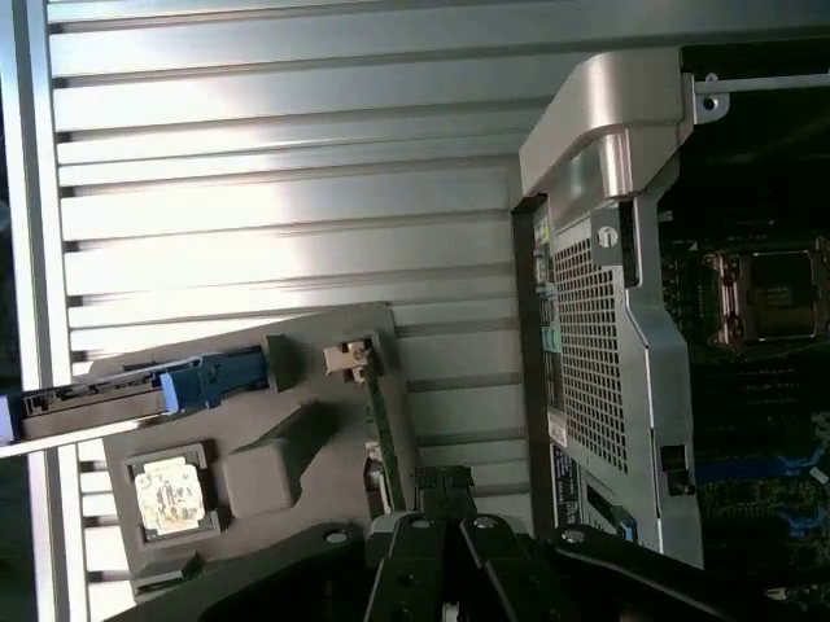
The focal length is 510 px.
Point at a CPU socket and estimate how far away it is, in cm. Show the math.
Location: (773, 290)
Opposite edges: (763, 249), (774, 340)
Apparent span = sqrt((774 - 763)^2 + (340 - 249)^2) = 92 px
True span: about 6.4 cm
Distance = focal length * true span / apparent span = 510 * 6.4 / 92 = 35.5 cm
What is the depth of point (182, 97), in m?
0.368
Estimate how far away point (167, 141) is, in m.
0.368
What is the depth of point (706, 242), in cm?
35.3
